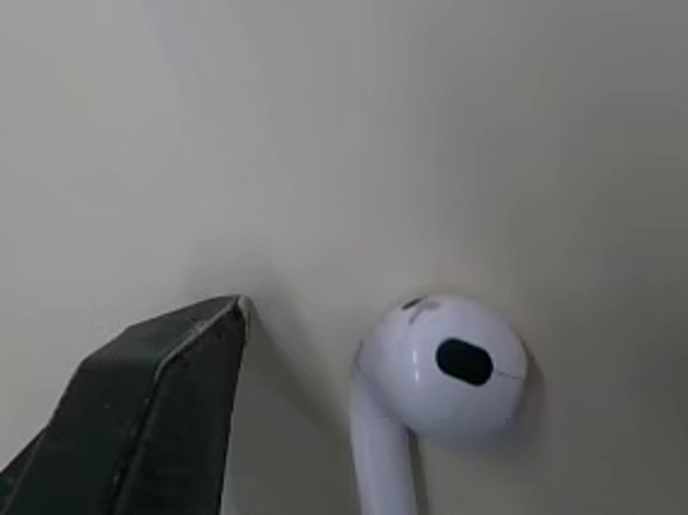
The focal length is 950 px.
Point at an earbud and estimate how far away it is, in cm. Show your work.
Pixel: (441, 363)
Edges: (357, 480), (492, 314)
Size in pixels = √((492 − 357)² + (480 − 314)²) = 214 px
Actual size ≈ 2.3 cm
Depth = focal length × actual size ÷ size in pixels = 950 × 2.3 ÷ 214 = 10.2 cm
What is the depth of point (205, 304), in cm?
9.3
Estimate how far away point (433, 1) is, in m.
0.09
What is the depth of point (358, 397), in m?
0.10
